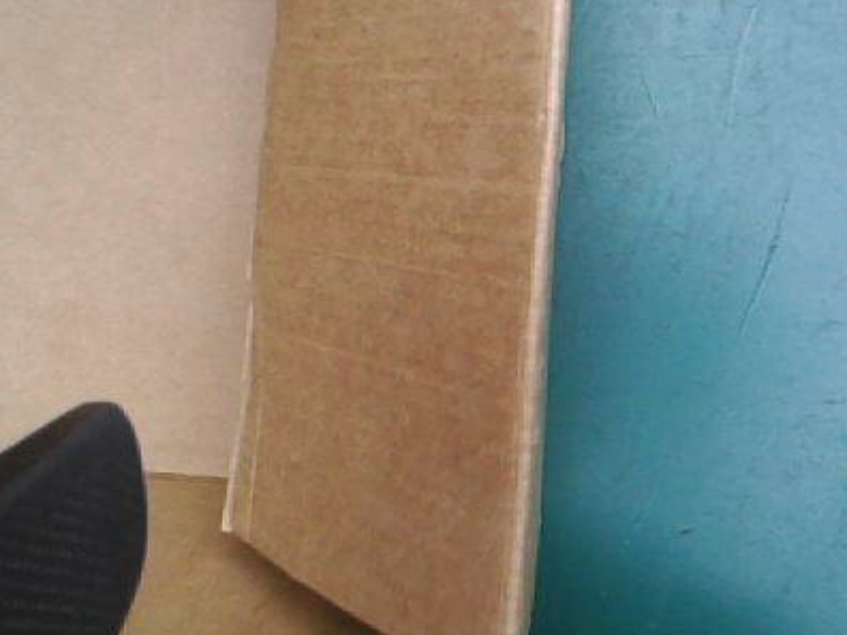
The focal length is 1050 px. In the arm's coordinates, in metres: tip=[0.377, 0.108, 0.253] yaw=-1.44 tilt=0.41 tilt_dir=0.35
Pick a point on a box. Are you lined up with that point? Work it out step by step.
Box: pixel (204, 120)
Going straight down, the gripper lands at: (587, 340)
Error right in the picture ~ -0.111 m
Error up in the picture ~ 0.059 m
Picture right, in the arm's axes = (cos(yaw), sin(yaw)) = (cos(-1.44), sin(-1.44)) = (0.130, -0.991)
Picture up, in the arm's axes = (-sin(yaw), cos(yaw)) = (0.991, 0.130)
Move = error right * picture right + error up * picture up = -0.111 * (0.130, -0.991) + 0.059 * (0.991, 0.130) = (0.044, 0.118) m
Goal = tip + move = (0.377, 0.108) + (0.044, 0.118) = (0.421, 0.226) m
Distance to move = sqrt(0.044**2 + 0.118**2) = 0.126 m
Lined up (within 0.02 m)? 0.126 >= 0.02, so no
